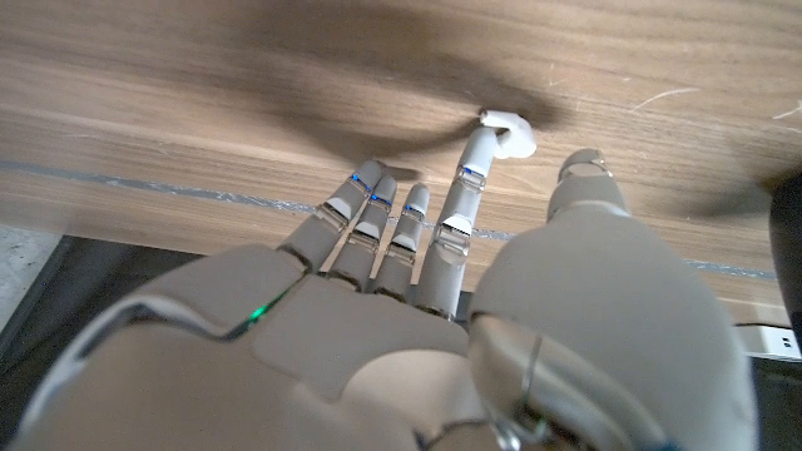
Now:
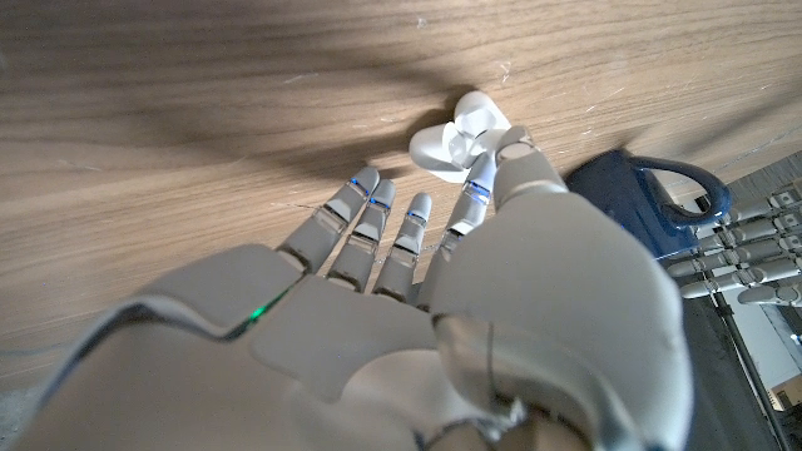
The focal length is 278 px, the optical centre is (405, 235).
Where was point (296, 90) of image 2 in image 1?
out of view
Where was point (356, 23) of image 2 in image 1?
out of view
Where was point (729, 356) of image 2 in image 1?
out of view
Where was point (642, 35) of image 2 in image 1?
out of view
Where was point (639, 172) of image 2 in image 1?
out of view
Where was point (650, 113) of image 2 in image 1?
out of view
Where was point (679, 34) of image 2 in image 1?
out of view
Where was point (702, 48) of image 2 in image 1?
out of view
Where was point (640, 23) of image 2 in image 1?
out of view
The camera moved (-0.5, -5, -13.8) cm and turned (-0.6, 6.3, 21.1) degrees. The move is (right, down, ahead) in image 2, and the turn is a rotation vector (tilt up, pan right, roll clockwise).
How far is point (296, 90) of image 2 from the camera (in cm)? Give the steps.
In image 1: out of view, so can't triangulate
Estimated depth ≈ 12.4 cm
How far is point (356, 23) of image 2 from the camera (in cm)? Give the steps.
In image 1: out of view, so can't triangulate
Estimated depth ≈ 10.6 cm
